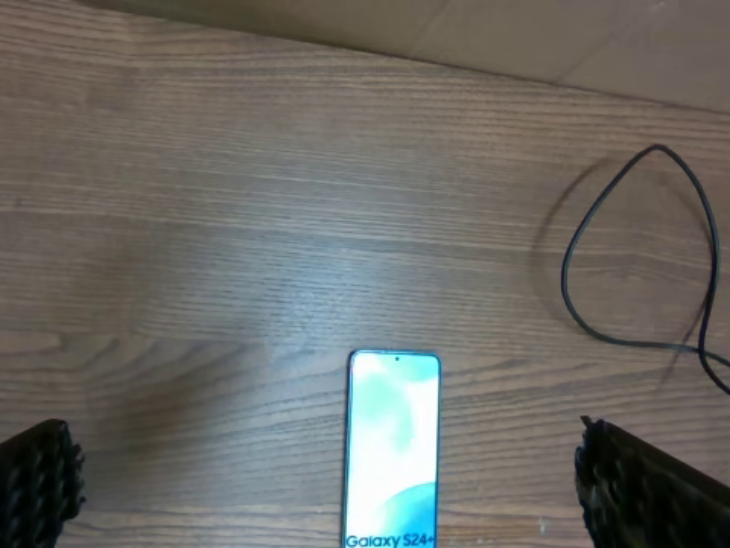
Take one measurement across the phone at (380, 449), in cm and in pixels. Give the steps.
Real size: about 7.3 cm
Endpoints: (347, 448), (437, 451)
Size in pixels = sqrt((437 - 347)^2 + (451 - 448)^2) = 90 px
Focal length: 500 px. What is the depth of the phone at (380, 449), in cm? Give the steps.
Distance from the camera = focal length * real size / size in pixels = 500 * 7.3 / 90 = 40.6 cm
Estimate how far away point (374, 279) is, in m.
0.406
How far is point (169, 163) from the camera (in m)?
0.383
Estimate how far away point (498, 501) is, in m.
0.408
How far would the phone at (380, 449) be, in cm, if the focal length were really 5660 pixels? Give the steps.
Distance from the camera = focal length * real size / size in pixels = 5660 * 7.3 / 90 = 459.1 cm
